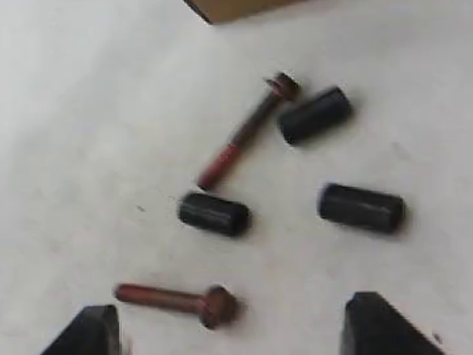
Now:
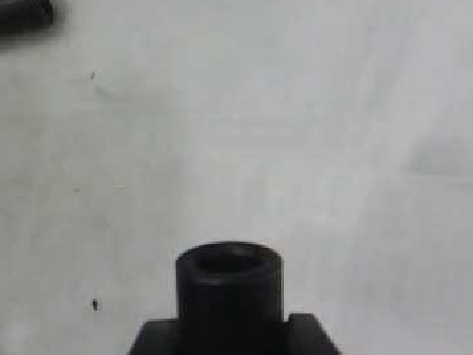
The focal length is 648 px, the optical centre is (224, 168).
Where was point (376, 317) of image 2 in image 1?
out of view
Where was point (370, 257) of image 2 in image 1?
out of view
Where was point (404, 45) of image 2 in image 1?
out of view
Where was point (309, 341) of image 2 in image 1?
on the gripper
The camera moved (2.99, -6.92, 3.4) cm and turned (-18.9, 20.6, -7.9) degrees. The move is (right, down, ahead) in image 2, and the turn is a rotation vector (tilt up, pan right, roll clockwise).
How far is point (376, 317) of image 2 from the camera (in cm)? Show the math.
Same point in image 1: out of view, so can't triangulate
Depth ≈ 23.5 cm
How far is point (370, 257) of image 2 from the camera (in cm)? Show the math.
Same point in image 1: out of view, so can't triangulate
Depth ≈ 23.8 cm
